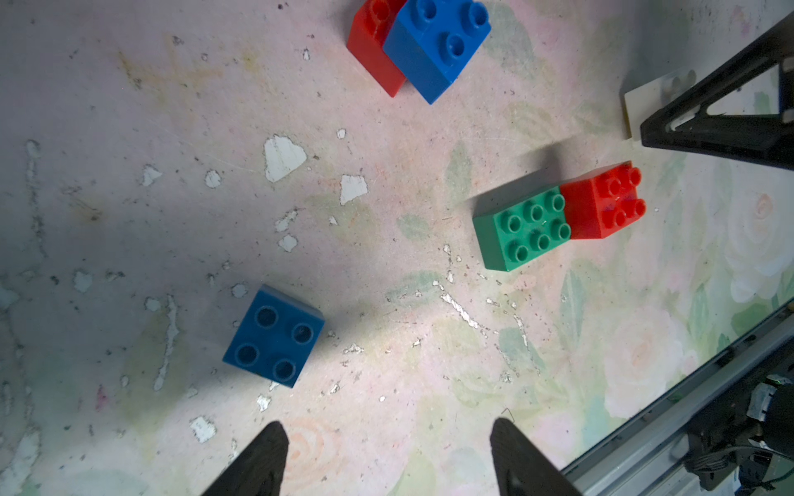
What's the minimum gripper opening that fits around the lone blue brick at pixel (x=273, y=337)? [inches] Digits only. 1.2
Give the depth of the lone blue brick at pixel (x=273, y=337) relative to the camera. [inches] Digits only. 4.7
